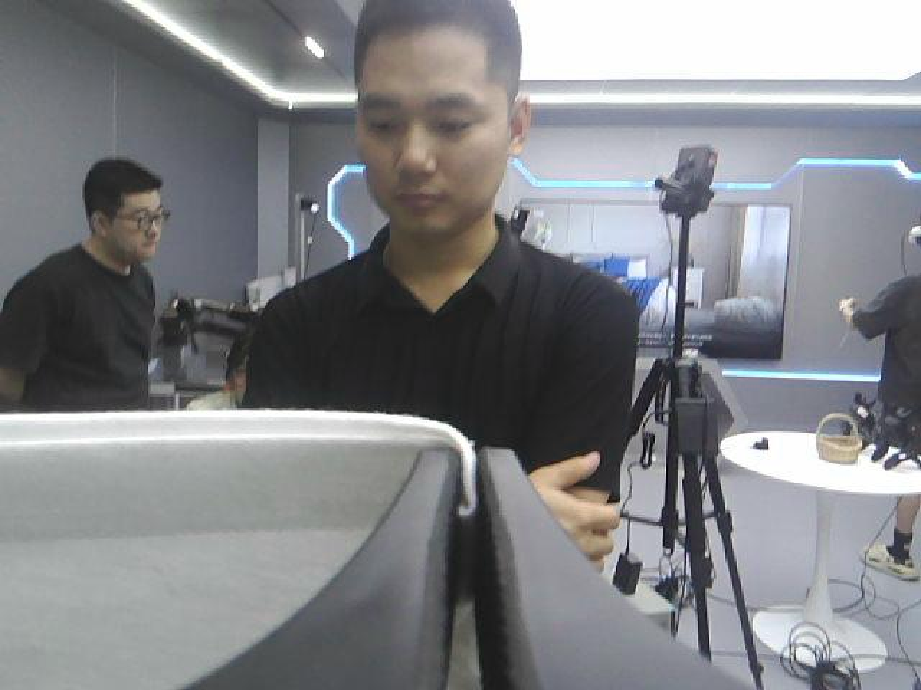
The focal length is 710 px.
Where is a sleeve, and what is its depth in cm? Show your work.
Pixel: (586, 396)
Edges: (575, 455), (623, 290)
Apparent size = sqrt((623 - 575)^2 + (455 - 290)^2) = 172 px
True size ≈ 16.3 cm
Distance = focal length * true size / apparent size = 710 * 16.3 / 172 = 67.3 cm
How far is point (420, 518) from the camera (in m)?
0.093
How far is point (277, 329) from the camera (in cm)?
67.4
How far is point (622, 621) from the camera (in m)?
0.071
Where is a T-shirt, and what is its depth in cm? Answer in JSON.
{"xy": [523, 362], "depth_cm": 64.6}
